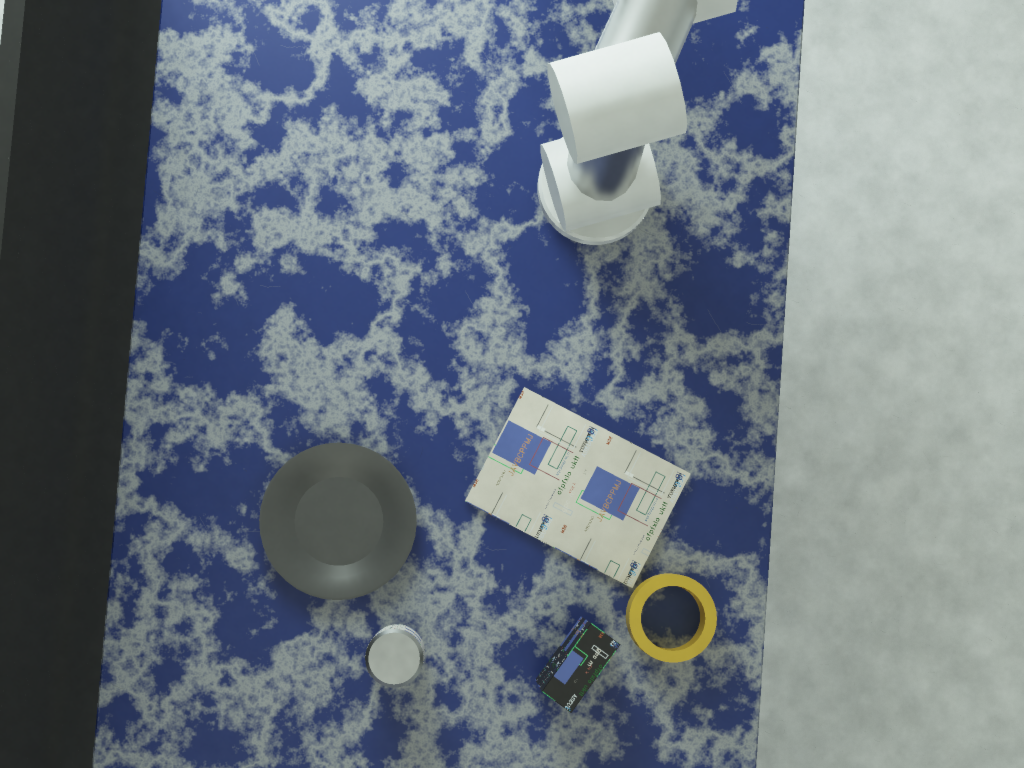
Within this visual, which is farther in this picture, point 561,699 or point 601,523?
point 601,523

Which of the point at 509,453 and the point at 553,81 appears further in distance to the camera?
the point at 509,453

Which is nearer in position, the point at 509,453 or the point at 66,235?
the point at 66,235

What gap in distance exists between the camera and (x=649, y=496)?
231.7 centimetres

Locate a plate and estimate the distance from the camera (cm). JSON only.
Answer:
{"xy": [337, 521], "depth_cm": 230.9}

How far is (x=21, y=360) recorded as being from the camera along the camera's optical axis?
78.08 inches

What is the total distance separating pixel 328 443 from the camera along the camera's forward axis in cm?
229.8

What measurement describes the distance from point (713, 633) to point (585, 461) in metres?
0.25

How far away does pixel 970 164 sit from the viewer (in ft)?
9.93

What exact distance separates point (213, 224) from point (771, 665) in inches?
45.71

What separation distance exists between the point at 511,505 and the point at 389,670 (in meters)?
0.26

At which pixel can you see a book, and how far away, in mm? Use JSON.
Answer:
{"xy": [577, 487], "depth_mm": 2315}

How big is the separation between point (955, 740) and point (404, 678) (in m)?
1.14

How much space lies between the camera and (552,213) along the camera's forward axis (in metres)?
2.31

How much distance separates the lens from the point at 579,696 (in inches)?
83.87

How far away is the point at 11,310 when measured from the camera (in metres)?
1.92

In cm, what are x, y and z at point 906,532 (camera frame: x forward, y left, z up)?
(297.9, -60.8, -22.9)

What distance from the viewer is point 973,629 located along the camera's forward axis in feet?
9.74

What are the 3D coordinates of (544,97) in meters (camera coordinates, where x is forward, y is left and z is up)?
(2.361, -0.040, 0.350)
